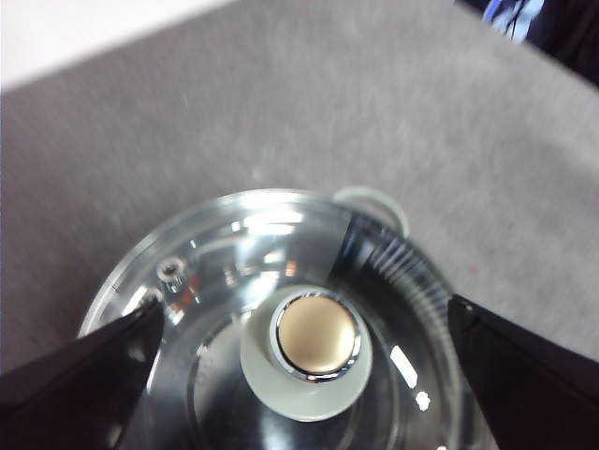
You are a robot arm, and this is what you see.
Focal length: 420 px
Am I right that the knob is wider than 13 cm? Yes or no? no
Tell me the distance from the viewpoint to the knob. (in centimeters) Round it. 21 cm
